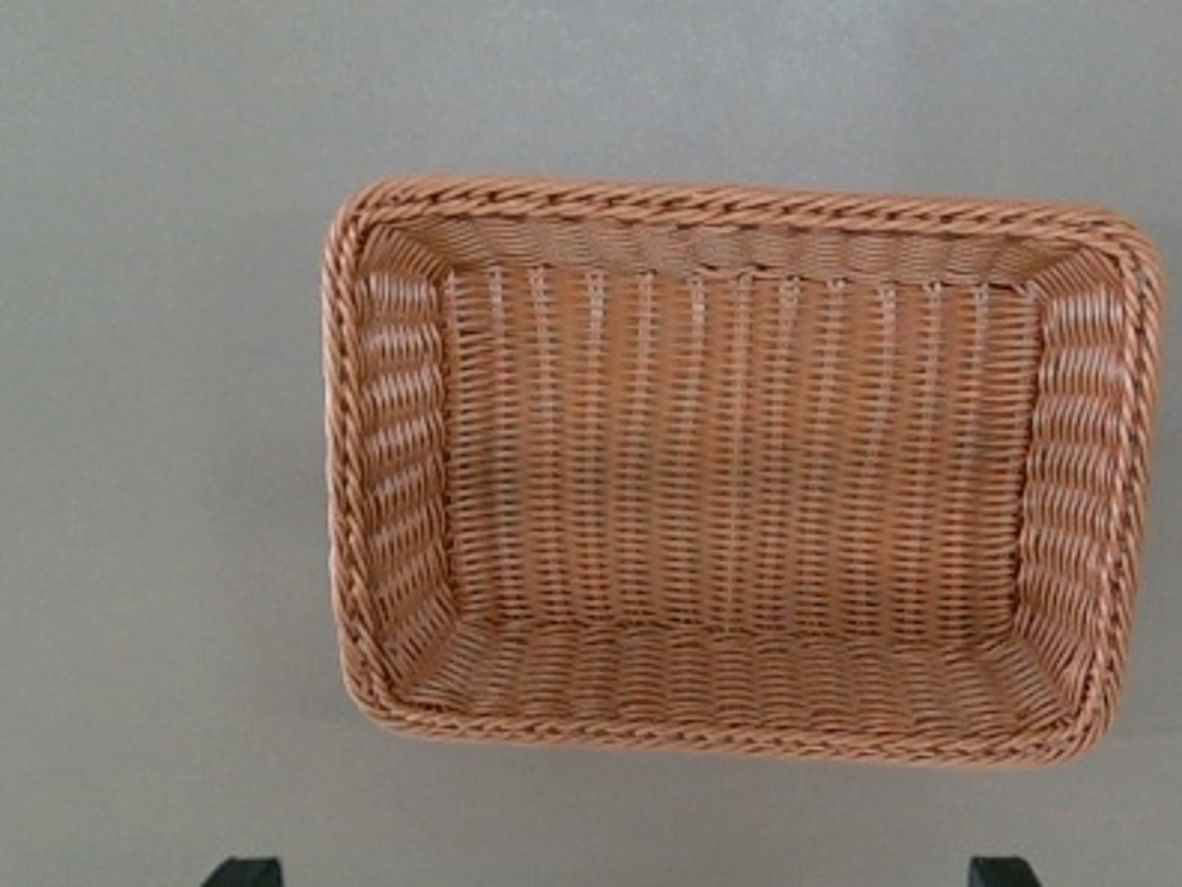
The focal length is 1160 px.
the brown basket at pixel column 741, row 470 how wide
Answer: ~239 millimeters
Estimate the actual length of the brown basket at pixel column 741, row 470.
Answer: ~339 millimeters
